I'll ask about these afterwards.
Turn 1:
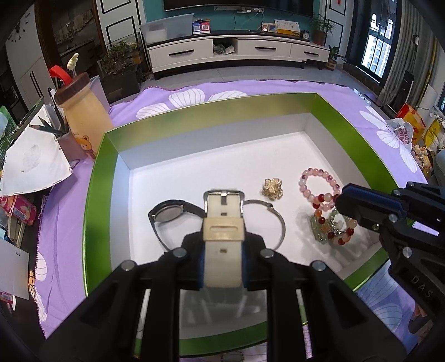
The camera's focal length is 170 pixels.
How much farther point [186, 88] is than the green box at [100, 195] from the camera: 0.213 metres.
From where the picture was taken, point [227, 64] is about 1.467 metres away.
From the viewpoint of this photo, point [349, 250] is 0.138 metres away.
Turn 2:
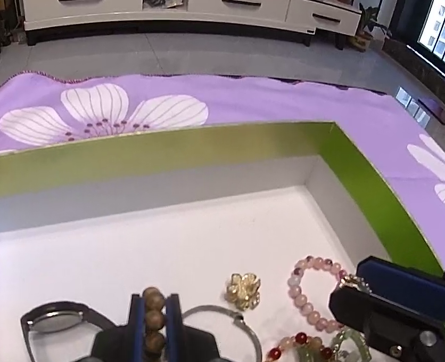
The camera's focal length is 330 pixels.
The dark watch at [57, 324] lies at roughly 0.149 metres from the camera.
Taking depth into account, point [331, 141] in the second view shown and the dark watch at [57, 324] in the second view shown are 0.235 metres apart.
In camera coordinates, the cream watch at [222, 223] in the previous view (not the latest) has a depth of 0.090 metres.
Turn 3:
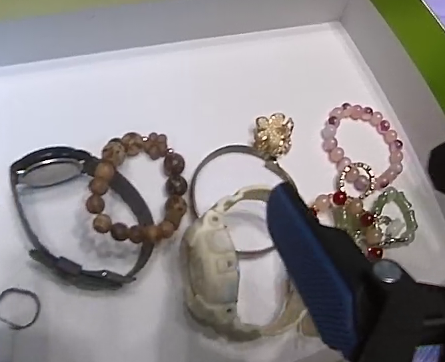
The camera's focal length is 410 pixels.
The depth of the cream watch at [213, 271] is 0.157 metres.
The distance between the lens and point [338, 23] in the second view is 1.922 metres.
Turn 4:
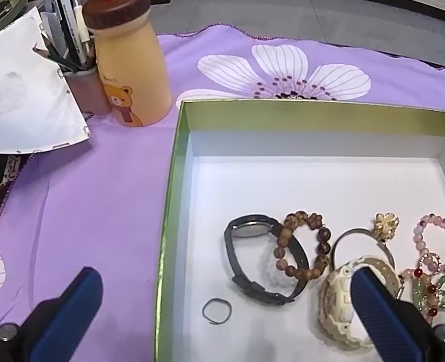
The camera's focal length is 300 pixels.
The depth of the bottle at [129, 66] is 0.258 metres.
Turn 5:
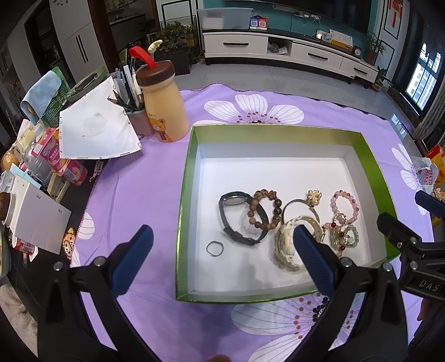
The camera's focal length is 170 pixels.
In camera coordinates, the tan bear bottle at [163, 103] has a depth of 0.242 metres.
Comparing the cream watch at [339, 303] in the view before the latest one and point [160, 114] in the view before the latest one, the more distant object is point [160, 114] in the view before the latest one.
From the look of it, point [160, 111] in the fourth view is 0.314 metres from the camera.
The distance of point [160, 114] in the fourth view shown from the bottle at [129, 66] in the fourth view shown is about 0.070 metres.
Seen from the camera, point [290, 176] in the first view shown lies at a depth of 0.199 metres.
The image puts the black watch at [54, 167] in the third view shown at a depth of 0.174 metres.
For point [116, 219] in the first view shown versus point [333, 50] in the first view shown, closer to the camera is point [116, 219] in the first view shown.
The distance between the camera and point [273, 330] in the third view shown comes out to 0.188 metres.
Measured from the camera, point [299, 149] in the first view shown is 0.223 metres away.
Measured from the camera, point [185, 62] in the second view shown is 1.448 metres away.
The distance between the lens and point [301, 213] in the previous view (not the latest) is 0.245 metres.
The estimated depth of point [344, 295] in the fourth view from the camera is 0.176 metres.
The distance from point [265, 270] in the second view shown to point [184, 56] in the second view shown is 1.434 metres.
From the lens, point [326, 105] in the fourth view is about 0.228 metres away.
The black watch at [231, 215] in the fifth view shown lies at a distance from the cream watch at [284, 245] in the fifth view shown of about 0.085 metres.
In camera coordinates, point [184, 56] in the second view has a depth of 1.486 metres.
